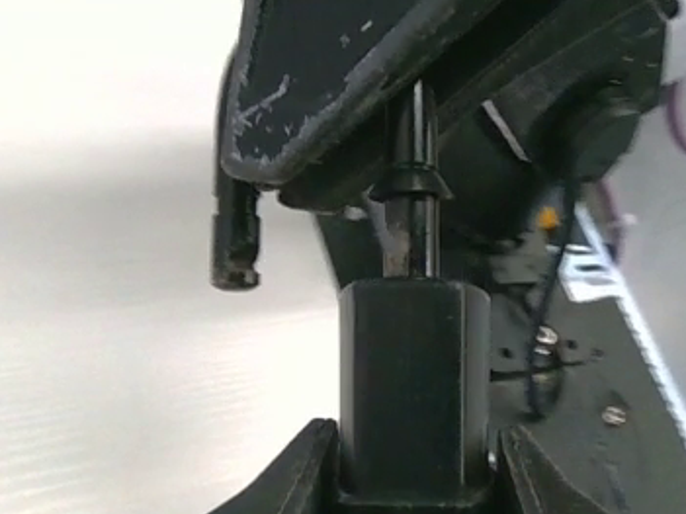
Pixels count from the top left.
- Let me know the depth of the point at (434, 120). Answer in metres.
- 0.124 metres
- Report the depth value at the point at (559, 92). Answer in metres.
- 0.288 metres
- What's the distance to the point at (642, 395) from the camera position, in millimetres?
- 375 millimetres
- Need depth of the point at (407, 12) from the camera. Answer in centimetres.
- 10.9 centimetres
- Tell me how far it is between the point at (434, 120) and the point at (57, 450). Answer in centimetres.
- 21.5 centimetres
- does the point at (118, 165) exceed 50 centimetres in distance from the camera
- nope
